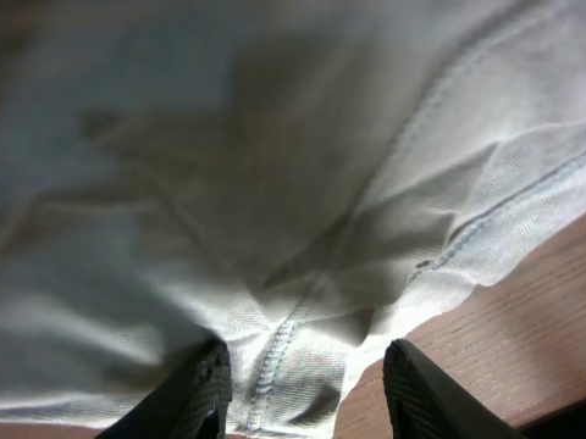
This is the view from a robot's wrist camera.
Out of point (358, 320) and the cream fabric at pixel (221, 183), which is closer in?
cream fabric at pixel (221, 183)
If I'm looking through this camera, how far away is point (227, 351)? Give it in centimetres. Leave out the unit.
9.4
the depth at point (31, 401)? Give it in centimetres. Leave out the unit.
9.3
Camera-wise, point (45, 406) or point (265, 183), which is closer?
point (265, 183)
